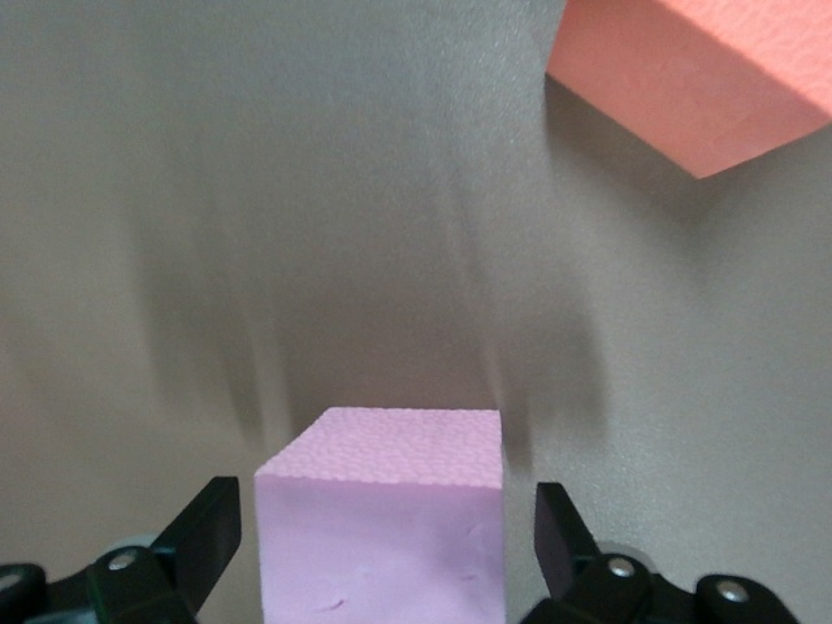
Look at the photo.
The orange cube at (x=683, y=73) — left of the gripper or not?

No.

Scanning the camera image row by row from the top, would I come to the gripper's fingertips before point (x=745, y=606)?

Yes.

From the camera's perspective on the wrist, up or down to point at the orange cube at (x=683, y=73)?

In this camera frame, the fingers aim at the orange cube at (x=683, y=73) once they move up.

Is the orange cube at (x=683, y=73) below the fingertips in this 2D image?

No.

